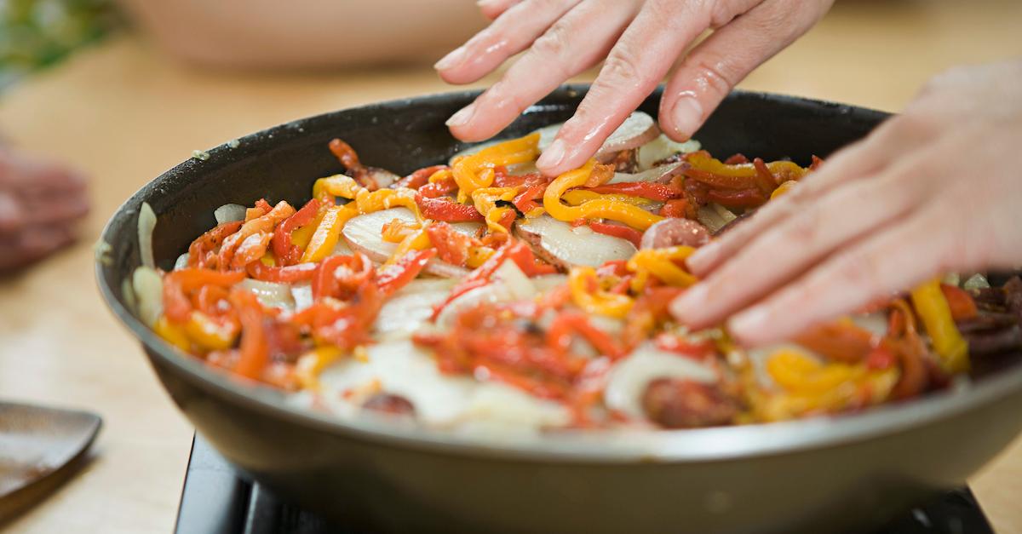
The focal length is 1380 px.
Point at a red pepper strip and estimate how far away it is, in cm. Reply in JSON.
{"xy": [640, 191], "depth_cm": 51.7}
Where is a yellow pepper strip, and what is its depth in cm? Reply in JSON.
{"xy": [594, 204], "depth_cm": 50.3}
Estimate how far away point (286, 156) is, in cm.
53.5
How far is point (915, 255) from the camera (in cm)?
37.8
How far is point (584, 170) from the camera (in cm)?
52.0
